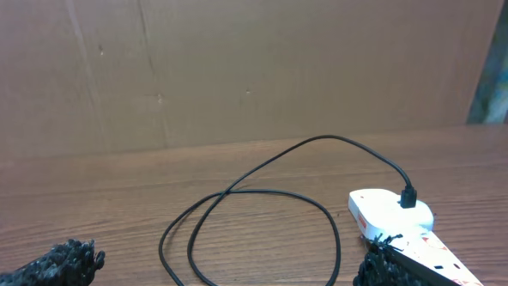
[request] Which side of the image is free of the white multi-outlet power strip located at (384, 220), right or left?
[reply] left
[request] To place a caption next to the black plug inside the gap between the black plug and the gripper, should it sit to the right or left of the black plug?
[reply] left
[request] Suppose the black plug gets nudged to the right in the picture; would it end up more centred?
[reply] no
[request] If a wipe transition reveals the image starting from the right edge, is the gripper revealed after or before the white multi-outlet power strip?
[reply] after
